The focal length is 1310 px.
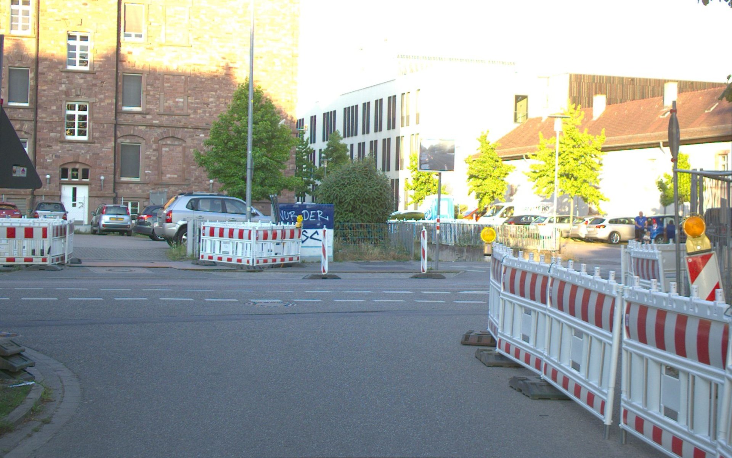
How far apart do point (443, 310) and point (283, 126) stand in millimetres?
46763

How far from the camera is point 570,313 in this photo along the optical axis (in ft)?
35.6

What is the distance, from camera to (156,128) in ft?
236

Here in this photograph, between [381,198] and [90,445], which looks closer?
[90,445]

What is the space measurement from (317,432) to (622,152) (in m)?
71.9

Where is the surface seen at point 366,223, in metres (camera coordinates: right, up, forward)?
(0.08, 0.03, 39.23)

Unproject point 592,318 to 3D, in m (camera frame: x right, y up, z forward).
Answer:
(1.76, -0.72, 10.04)

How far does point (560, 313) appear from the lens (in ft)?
37.0

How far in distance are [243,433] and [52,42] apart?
6368 centimetres

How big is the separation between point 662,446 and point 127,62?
65249 millimetres

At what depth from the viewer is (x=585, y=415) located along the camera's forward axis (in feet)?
35.0

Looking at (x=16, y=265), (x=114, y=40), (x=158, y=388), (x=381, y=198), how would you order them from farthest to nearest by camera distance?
1. (x=114, y=40)
2. (x=381, y=198)
3. (x=16, y=265)
4. (x=158, y=388)

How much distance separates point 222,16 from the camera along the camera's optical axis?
7305cm

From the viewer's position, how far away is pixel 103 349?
1457 cm

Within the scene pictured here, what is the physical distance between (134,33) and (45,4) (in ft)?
16.3

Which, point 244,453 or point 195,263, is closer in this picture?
point 244,453

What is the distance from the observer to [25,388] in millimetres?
11238

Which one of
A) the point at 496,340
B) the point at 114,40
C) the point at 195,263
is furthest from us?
the point at 114,40

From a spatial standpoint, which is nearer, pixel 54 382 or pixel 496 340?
pixel 54 382

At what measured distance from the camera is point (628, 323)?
30.0 feet

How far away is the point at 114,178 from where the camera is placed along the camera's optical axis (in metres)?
70.8

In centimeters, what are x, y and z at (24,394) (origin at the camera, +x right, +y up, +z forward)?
(-283, -141, 1094)

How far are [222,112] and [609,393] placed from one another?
64.8 metres
